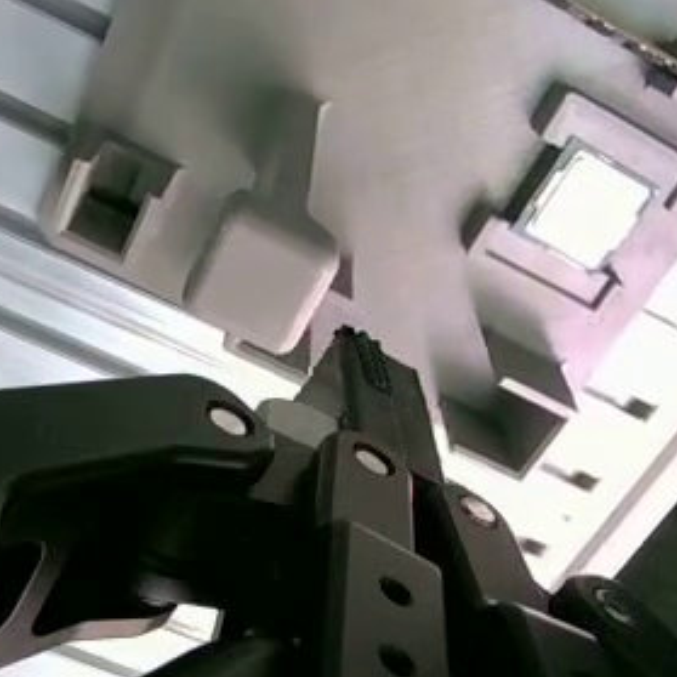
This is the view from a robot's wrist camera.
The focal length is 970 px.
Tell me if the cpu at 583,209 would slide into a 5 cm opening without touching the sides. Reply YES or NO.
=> YES
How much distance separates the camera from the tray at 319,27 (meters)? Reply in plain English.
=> The tray at 319,27 lies at roughly 0.319 m from the camera.
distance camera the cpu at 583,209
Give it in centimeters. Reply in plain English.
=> The cpu at 583,209 lies at roughly 33.5 cm from the camera.
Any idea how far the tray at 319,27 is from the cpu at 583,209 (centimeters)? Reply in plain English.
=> Going straight from the tray at 319,27 to the cpu at 583,209 covers 11.0 cm.
